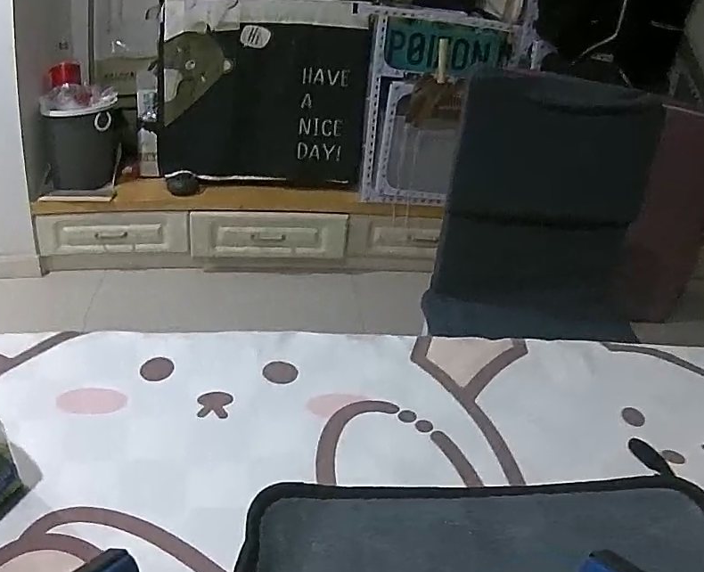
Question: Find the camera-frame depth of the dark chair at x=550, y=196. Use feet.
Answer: About 3.7 ft.

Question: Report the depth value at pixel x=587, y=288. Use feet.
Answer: About 4.1 ft.

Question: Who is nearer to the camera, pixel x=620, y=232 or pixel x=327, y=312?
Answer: Pixel x=620, y=232.

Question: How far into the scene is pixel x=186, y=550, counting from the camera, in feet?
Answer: About 1.1 ft.

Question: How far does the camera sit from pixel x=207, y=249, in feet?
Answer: About 6.7 ft.

